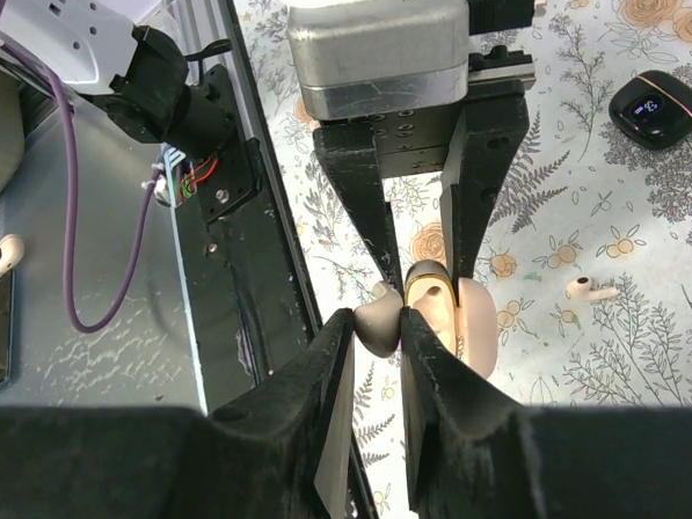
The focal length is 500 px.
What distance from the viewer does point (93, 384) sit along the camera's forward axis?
1.840 ft

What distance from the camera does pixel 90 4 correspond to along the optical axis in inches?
15.95

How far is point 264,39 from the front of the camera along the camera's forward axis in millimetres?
581

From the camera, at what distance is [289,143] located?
509 millimetres

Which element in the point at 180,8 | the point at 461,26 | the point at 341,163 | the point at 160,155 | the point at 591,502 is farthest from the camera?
the point at 180,8

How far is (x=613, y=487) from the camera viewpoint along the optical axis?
0.029 metres

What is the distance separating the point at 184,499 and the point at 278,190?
0.478 metres

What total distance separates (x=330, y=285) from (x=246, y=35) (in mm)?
354

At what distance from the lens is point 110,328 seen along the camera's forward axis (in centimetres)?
57.3

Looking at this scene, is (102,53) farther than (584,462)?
Yes

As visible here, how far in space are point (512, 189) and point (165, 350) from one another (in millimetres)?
367

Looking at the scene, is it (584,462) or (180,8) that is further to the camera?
(180,8)

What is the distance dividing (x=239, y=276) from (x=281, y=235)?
0.057 meters

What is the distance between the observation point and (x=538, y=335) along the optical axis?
328 mm

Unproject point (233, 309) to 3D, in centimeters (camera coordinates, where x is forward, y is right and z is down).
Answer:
(47.9, -10.5, 4.7)

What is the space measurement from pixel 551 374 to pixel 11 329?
27.05 inches

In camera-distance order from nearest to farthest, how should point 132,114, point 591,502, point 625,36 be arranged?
point 591,502
point 625,36
point 132,114

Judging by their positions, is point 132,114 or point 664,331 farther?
point 132,114

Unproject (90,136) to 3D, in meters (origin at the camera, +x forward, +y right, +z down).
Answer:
(0.727, -0.358, -0.174)

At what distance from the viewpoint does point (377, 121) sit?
175 millimetres

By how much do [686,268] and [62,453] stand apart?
344mm

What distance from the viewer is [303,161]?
1.613 ft

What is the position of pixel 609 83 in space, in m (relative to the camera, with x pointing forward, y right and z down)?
(0.350, 0.191, -0.128)
